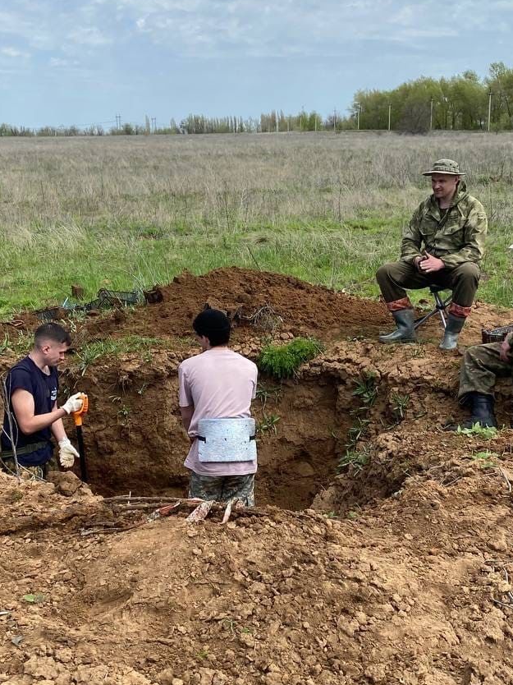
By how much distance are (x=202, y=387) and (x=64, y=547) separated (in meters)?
1.14

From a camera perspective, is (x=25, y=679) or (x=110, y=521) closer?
(x=25, y=679)

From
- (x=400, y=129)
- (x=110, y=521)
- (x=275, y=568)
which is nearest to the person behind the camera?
(x=275, y=568)

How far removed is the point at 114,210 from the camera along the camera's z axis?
1392 cm

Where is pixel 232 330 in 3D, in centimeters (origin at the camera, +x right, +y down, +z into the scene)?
(-22, -11, 642)

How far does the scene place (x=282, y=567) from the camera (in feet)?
9.21

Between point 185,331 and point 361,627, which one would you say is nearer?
point 361,627

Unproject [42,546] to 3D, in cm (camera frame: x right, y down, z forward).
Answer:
(-99, 94, 312)

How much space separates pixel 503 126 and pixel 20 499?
53.4 meters

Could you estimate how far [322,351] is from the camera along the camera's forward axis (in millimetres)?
5933

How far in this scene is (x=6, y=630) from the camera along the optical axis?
8.24ft

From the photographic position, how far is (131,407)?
230 inches

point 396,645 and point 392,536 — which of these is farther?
point 392,536

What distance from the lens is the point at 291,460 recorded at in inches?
225

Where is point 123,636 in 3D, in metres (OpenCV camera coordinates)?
(-0.49, 1.08, 2.49)

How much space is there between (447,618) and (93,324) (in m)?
4.71

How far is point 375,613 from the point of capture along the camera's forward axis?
101 inches

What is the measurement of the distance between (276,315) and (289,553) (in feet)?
12.3

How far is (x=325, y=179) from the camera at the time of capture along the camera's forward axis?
738 inches

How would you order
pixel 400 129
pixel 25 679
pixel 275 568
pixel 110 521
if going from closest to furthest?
pixel 25 679 < pixel 275 568 < pixel 110 521 < pixel 400 129

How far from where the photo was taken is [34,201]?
49.8 ft

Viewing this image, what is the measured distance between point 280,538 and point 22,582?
111cm

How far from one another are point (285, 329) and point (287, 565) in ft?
11.8
